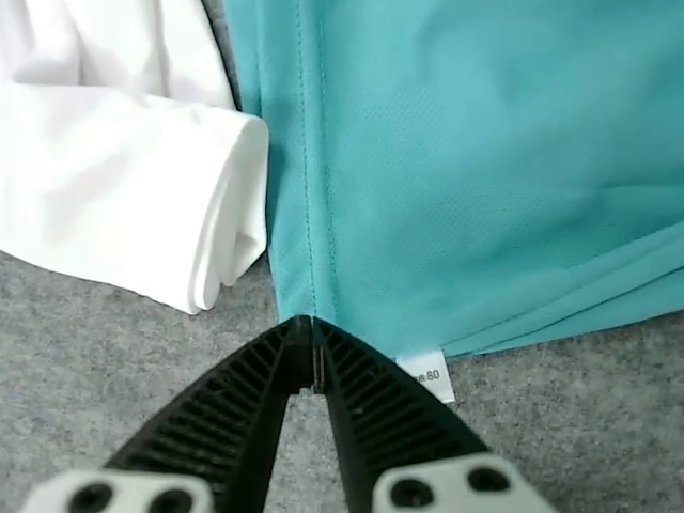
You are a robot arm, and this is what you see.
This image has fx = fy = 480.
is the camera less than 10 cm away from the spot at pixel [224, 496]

yep

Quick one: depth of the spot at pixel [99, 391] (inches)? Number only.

7.1

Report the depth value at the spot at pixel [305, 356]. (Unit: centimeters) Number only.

11.8

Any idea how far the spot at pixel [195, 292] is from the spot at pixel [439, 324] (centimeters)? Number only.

8.0

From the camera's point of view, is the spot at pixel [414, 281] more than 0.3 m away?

nope

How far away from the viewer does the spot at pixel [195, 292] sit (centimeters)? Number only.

14.0

